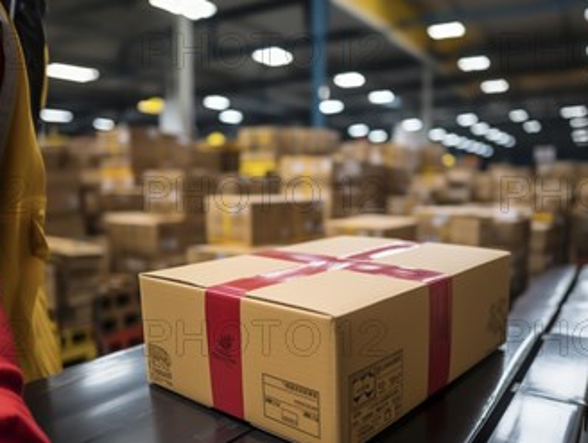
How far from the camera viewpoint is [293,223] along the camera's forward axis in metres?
4.17

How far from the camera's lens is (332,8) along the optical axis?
1057cm

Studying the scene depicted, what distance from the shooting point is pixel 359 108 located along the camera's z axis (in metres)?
22.6

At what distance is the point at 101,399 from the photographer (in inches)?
42.5

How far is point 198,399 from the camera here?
3.37ft

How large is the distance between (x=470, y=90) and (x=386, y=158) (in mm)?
11174

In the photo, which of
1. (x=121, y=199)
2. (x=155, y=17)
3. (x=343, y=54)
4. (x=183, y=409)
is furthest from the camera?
(x=343, y=54)

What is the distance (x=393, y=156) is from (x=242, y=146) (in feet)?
7.55

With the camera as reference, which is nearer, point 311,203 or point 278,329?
point 278,329

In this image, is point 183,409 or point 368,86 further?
point 368,86

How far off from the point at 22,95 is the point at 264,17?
11.5 metres

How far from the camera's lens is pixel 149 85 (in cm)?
1739

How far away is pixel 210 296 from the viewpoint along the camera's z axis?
98 centimetres

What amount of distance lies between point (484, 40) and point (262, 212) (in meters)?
13.5

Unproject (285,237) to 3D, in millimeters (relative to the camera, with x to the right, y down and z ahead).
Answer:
(-53, 126, 4110)

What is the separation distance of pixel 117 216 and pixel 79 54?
9.77 m

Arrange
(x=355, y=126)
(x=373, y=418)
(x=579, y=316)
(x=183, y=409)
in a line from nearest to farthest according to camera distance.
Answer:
(x=373, y=418)
(x=183, y=409)
(x=579, y=316)
(x=355, y=126)

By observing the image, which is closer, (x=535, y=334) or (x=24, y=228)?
(x=24, y=228)

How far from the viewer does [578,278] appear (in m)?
2.77

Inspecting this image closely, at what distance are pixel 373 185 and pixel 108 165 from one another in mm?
3051

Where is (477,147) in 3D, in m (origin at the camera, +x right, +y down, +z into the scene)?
(12.29, -4.77, 39.18)

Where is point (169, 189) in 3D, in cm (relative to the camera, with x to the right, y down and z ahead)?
(-111, -27, 536)

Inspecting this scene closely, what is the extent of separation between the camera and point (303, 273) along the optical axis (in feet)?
3.67
